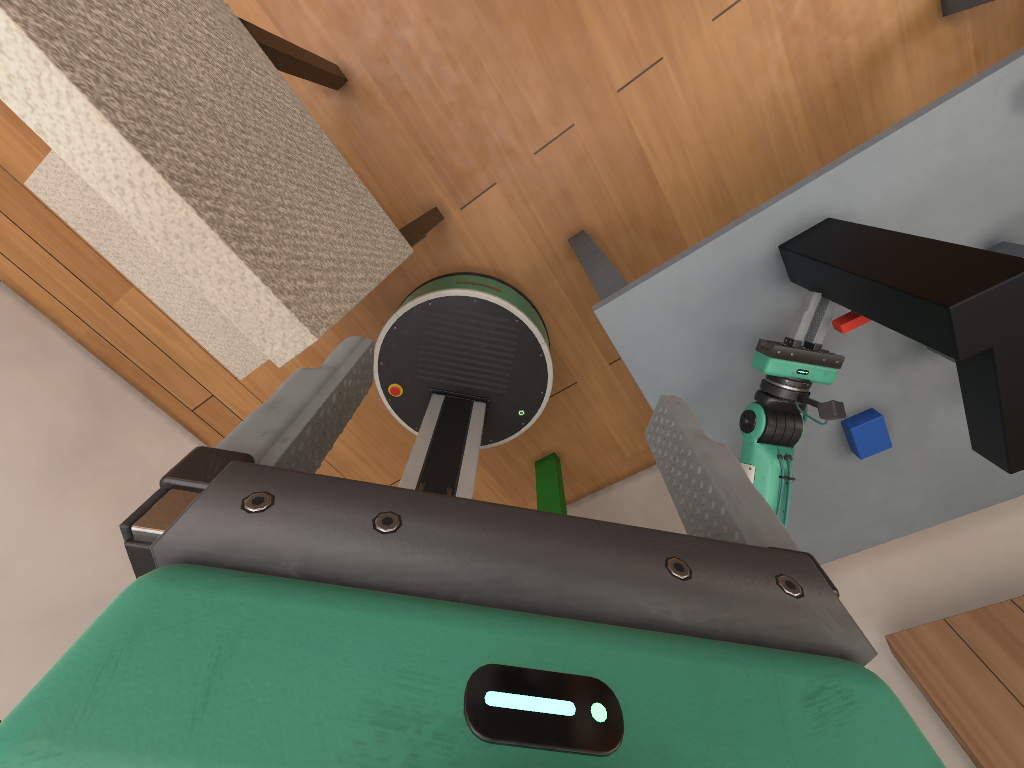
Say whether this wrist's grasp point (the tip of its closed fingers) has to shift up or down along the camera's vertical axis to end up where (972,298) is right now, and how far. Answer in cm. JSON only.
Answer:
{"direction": "up", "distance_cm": 8.4}

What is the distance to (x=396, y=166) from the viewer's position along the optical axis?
129.2cm

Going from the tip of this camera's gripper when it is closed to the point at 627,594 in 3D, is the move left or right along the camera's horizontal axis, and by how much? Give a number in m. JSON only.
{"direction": "right", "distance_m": 0.016}

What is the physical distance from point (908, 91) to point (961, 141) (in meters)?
0.879

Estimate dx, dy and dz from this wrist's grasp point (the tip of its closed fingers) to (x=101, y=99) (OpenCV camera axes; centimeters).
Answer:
(-34.3, -23.8, 18.3)

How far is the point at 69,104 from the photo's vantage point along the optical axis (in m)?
0.338

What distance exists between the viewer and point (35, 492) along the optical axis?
129.5cm

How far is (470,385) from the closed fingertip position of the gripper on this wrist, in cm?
119.1

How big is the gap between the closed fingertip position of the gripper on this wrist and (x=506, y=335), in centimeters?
110.8

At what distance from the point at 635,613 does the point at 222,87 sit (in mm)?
716

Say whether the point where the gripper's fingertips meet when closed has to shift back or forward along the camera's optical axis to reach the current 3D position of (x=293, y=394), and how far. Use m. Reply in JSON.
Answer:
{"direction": "back", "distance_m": 0.050}

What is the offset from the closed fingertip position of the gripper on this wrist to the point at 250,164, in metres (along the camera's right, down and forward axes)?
(-0.306, -0.258, 0.323)

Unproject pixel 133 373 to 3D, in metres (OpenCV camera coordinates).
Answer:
(-1.499, -0.042, 1.660)

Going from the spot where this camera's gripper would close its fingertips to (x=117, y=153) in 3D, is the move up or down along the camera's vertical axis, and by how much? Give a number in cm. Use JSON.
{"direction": "up", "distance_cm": 19.7}

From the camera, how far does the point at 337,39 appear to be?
1145 millimetres

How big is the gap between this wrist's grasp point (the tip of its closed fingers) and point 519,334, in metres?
1.108

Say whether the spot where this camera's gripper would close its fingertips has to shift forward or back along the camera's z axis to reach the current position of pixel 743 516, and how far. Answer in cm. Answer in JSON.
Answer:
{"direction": "back", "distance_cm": 5.6}

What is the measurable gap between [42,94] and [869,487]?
4.509 feet

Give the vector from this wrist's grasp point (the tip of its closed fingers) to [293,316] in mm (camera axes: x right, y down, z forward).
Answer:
(-222, -70, 257)

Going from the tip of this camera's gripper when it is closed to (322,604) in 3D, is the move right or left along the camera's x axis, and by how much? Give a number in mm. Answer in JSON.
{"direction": "left", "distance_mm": 27}
